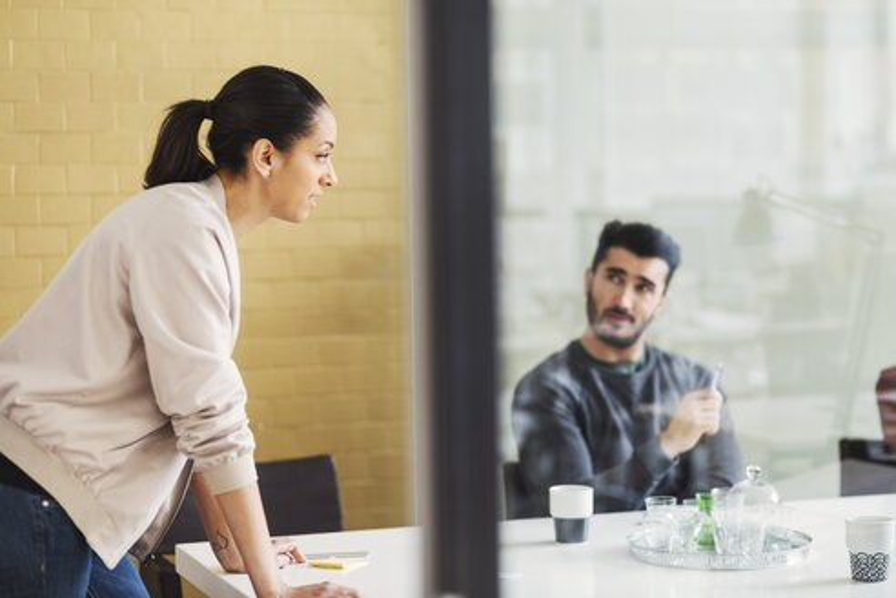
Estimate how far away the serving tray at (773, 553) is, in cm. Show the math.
Edges: (629, 549), (810, 547)
Physical size ≈ 29.4 cm
Apparent size = √((810 - 629)² + (549 - 547)²) = 181 px
Focal length ≈ 1410 px
Distance = focal length × physical size / apparent size = 1410 × 29.4 / 181 = 229.0 cm
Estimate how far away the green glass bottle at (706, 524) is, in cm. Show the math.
Edges: (704, 492), (705, 550)
Physical size ≈ 9.7 cm
Apparent size = √((705 - 704)² + (550 - 492)²) = 58 px
Distance = focal length × physical size / apparent size = 1410 × 9.7 / 58 = 235.8 cm
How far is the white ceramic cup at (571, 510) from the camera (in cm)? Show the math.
Edges: (571, 484), (571, 543)
Physical size ≈ 10.4 cm
Apparent size = 543 - 484 = 59 px
Distance = focal length × physical size / apparent size = 1410 × 10.4 / 59 = 248.5 cm
